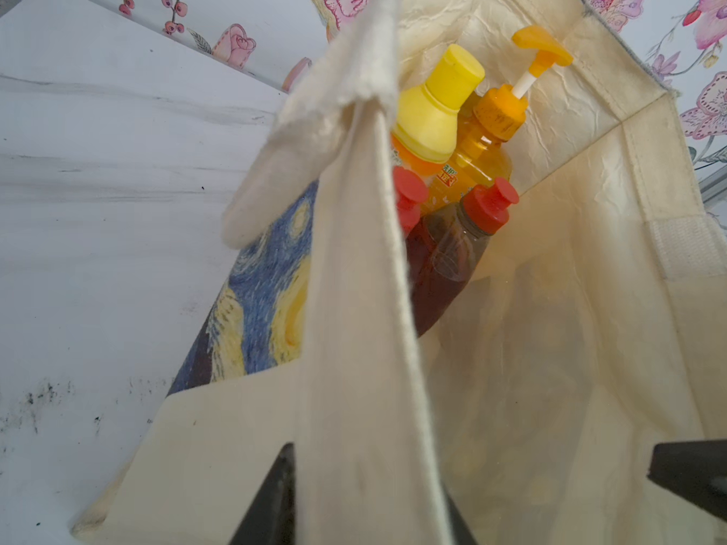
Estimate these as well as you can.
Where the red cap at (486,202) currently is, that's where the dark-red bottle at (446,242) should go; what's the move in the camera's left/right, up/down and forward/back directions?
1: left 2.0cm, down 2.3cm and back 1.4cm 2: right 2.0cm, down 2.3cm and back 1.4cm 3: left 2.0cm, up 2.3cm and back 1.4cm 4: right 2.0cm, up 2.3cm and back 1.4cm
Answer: 4
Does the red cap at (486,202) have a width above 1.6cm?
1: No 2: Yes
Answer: 2
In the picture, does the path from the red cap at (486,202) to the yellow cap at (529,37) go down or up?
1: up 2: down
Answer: 1
